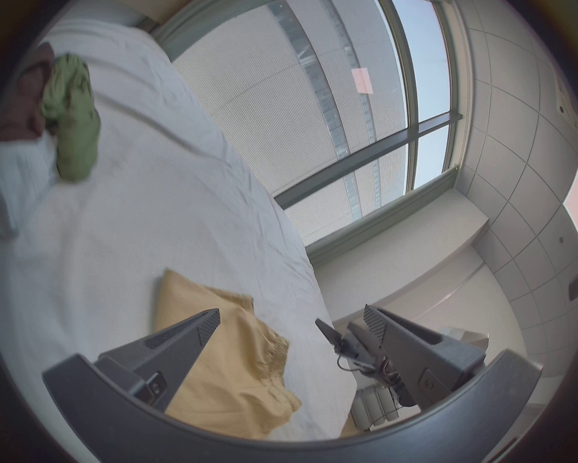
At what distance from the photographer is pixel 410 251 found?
1697mm

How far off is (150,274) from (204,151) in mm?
476

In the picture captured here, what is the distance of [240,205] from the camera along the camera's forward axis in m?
0.571

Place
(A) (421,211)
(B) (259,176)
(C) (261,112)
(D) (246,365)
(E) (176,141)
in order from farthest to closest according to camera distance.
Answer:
(A) (421,211), (B) (259,176), (C) (261,112), (E) (176,141), (D) (246,365)

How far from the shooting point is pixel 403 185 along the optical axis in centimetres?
174.5

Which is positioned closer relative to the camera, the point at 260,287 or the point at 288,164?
the point at 260,287

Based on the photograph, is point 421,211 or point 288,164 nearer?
point 288,164

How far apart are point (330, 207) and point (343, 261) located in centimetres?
80.6

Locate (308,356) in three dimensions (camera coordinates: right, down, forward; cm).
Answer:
(6.6, 41.3, 43.2)

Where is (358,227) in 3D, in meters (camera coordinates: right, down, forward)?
(0.826, -0.056, 1.768)

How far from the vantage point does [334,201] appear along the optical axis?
158.4 cm

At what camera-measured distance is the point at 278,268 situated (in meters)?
0.615

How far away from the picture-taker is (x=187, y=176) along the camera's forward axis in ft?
1.094

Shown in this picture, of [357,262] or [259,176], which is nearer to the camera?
[259,176]

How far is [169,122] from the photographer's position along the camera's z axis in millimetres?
325

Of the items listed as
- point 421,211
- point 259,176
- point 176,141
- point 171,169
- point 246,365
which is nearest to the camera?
point 246,365

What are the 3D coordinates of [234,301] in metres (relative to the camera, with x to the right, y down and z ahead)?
(-0.107, 0.135, 0.280)

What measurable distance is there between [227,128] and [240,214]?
2.605 feet

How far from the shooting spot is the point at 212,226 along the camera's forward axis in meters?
0.351

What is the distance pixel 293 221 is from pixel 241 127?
3.240ft

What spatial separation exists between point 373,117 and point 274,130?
0.915m

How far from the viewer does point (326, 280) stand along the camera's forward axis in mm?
1966

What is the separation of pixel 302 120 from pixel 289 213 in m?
0.828
